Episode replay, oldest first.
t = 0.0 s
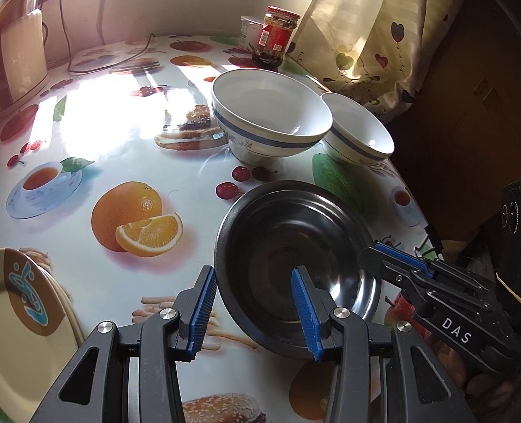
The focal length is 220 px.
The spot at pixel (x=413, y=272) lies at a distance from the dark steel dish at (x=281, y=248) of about four inches.
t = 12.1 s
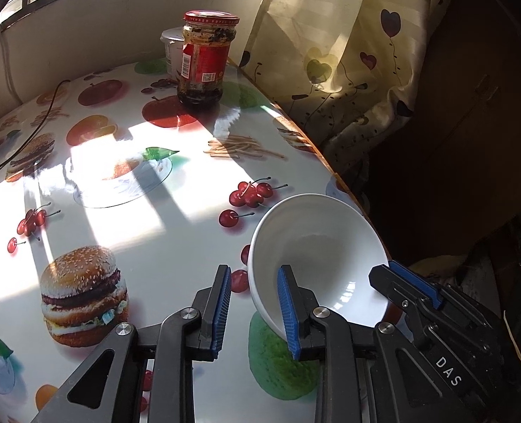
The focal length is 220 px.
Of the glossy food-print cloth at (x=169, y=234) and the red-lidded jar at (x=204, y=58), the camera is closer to the glossy food-print cloth.
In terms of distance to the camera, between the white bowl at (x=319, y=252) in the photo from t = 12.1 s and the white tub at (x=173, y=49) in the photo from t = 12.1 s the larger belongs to the white tub.
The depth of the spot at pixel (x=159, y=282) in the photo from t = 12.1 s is six inches.
